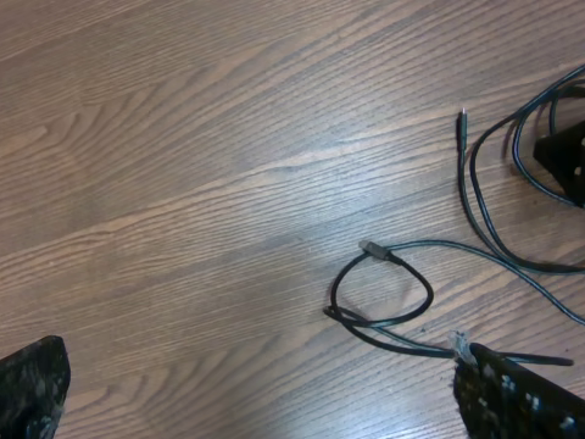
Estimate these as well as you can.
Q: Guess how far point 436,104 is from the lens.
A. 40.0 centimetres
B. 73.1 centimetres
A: A. 40.0 centimetres
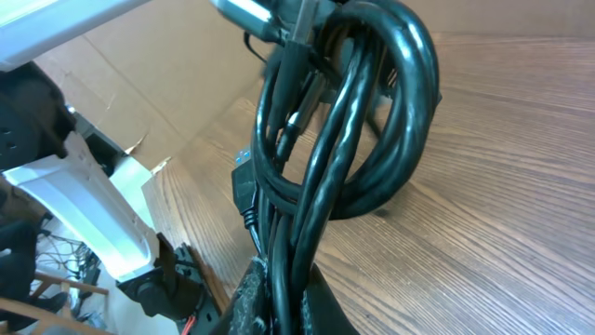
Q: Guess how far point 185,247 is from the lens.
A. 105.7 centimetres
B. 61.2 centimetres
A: B. 61.2 centimetres
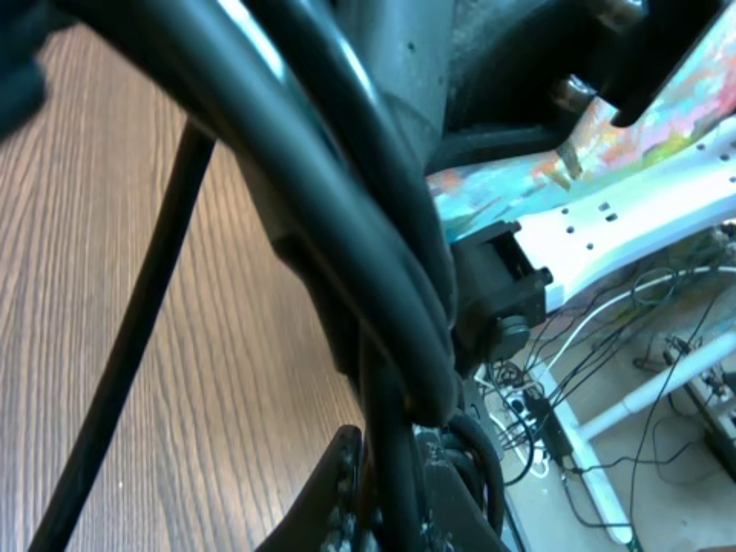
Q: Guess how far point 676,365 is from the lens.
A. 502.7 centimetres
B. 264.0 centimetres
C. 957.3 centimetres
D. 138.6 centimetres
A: D. 138.6 centimetres
